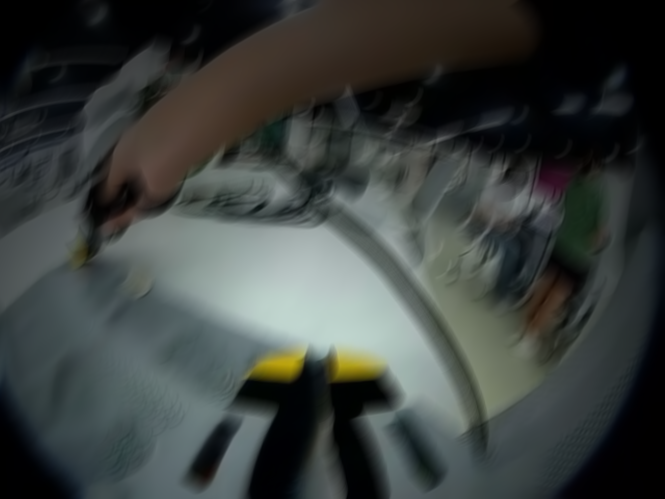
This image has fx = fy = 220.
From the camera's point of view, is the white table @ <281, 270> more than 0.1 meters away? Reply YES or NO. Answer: YES.
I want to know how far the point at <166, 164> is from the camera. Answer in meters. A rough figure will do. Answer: About 0.09 meters.
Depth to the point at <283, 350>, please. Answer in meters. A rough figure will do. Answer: About 0.13 meters.
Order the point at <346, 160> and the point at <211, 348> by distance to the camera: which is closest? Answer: The point at <211, 348>.
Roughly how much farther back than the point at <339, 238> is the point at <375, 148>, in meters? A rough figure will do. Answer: About 5.10 meters.
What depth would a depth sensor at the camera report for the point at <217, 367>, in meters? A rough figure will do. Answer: About 0.10 meters.
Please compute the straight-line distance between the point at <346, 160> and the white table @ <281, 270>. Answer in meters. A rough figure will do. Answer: About 6.07 meters.
